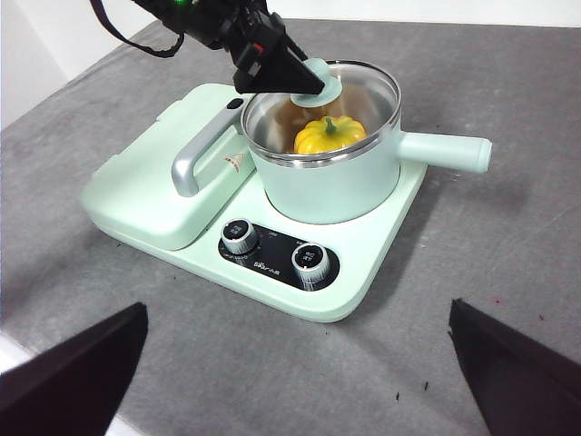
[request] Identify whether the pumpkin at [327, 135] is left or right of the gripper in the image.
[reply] Right
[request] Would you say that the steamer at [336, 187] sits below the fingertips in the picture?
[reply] No
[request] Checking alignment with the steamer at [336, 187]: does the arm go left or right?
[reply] Right
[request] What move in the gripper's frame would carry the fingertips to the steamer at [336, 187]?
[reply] 3.6 cm to the right / 4.0 cm down / 26.1 cm forward
